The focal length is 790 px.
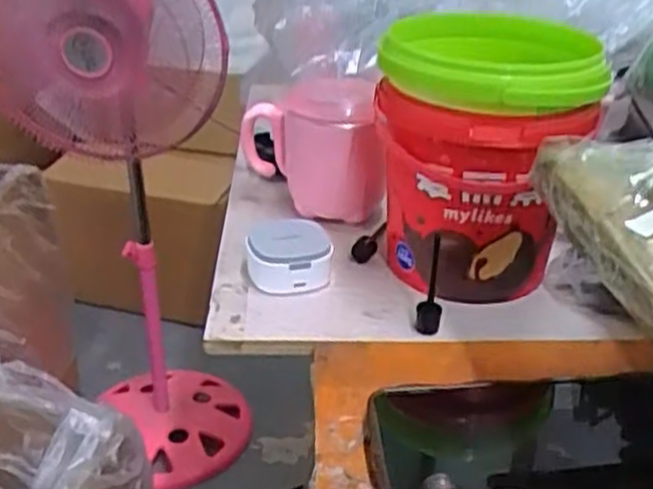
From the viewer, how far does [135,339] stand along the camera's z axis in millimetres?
1674

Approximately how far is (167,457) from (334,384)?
100.5 cm

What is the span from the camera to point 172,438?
1.366m

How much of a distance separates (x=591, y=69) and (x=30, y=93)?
2.770 feet

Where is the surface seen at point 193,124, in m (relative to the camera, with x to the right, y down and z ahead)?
(-0.215, -0.194, 1.282)

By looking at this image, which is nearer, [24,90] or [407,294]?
[407,294]

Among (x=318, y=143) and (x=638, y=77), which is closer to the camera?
(x=638, y=77)

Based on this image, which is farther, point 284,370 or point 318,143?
point 284,370

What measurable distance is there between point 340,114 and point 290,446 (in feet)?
3.161

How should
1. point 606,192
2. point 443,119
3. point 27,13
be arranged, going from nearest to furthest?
point 606,192
point 443,119
point 27,13

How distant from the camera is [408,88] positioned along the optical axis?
0.445 meters

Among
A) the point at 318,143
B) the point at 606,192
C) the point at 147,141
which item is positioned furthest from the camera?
the point at 147,141

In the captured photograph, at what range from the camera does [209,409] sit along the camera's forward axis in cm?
140.4

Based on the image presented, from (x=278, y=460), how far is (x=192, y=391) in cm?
24.3

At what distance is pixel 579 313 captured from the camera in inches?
19.11

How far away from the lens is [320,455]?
0.370m

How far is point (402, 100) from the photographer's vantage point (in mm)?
457

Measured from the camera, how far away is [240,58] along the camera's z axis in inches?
61.90

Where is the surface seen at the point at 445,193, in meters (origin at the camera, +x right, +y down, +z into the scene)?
(0.069, -0.030, 0.458)

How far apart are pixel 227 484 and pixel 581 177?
1.083 m

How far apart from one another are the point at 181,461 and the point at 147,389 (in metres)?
0.162

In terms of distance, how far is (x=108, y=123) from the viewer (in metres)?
1.092

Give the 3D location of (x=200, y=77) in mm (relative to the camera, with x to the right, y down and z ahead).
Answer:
(-184, -245, 1159)
